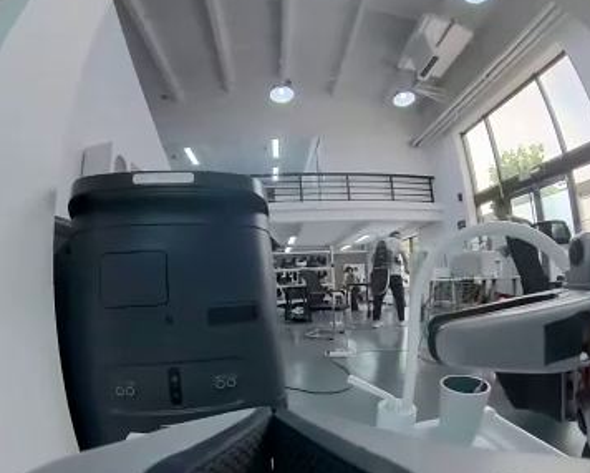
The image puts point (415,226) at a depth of 22 ft.
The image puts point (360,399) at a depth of 5 ft.
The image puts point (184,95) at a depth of 18 ft.
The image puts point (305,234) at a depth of 21 ft.
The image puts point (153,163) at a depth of 9 ft.
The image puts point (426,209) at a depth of 22 ft.
